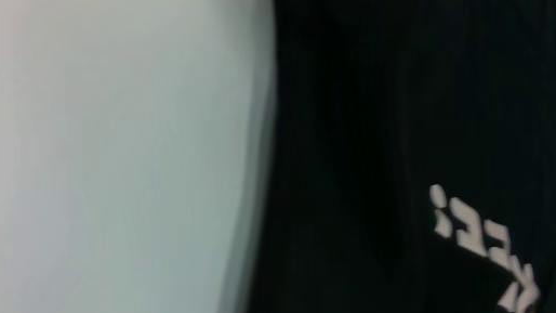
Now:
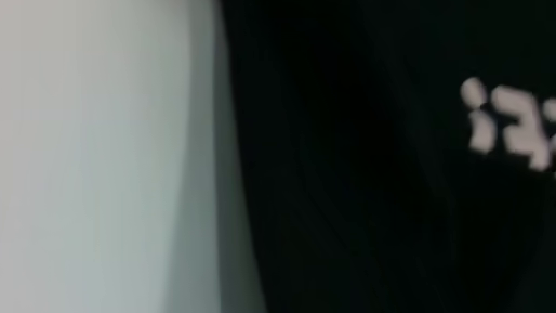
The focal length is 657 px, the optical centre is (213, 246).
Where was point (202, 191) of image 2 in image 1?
[246, 197]
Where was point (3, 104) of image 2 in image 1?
[115, 77]
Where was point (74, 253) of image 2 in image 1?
[145, 216]
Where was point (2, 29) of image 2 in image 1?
[125, 17]
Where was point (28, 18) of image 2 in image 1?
[145, 15]
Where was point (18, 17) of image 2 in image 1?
[138, 12]
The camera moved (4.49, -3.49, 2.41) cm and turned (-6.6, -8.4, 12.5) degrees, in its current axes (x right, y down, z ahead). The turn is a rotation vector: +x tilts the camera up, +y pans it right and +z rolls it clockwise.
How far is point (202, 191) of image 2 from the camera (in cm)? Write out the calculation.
In image 1: (246, 197)
Lens distortion: small
Corrected for the turn = (246, 197) rotated by (6.6, 8.4, -12.5) degrees = (324, 102)
Disparity in x = 324 - 202 = 122 px
Pixels from centre = 324 - 213 = 111 px
Depth = (focal length * move right - pixels from centre * move ahead) / disparity = (657 * 4.49 - 111 * 2.41) / 122 = (2949.93 - 267.51) / 122 = 2682.42 / 122 = 22.0 cm
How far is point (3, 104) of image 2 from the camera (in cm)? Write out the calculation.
In image 1: (115, 77)
Lens distortion: small
Corrected for the turn = (115, 77) rotated by (6.6, 8.4, -12.5) degrees = (167, 13)
Disparity in x = 167 - 3 = 164 px
Pixels from centre = 167 - 213 = -46 px
Depth = (focal length * move right - pixels from centre * move ahead) / disparity = (657 * 4.49 - (-46) * 2.41) / 164 = (2949.93 - (-110.86)) / 164 = 3060.79 / 164 = 18.7 cm
